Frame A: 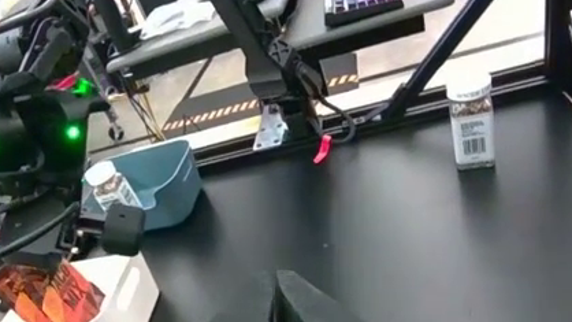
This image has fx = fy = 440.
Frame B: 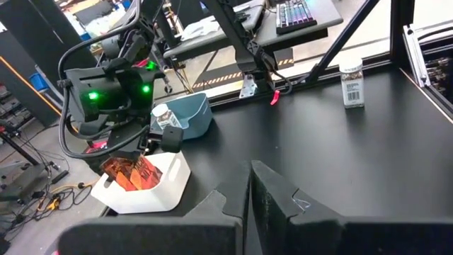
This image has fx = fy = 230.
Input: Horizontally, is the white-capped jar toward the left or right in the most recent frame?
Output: right
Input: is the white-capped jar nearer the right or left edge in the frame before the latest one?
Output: right
